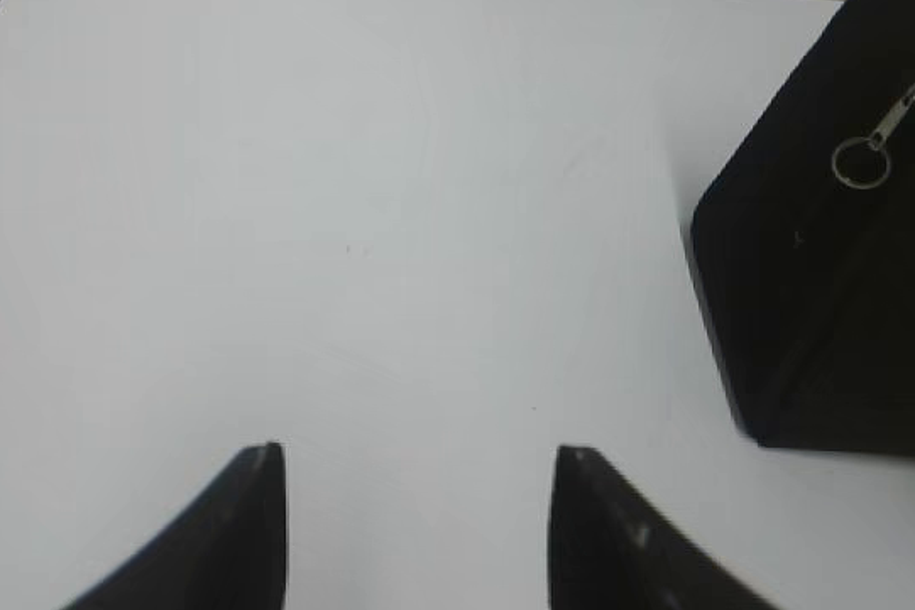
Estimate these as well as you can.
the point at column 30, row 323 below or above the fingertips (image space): above
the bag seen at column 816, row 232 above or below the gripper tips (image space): above
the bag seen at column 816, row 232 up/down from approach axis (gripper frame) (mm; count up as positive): -39
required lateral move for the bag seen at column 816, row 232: right
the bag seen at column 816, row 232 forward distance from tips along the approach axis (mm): 256
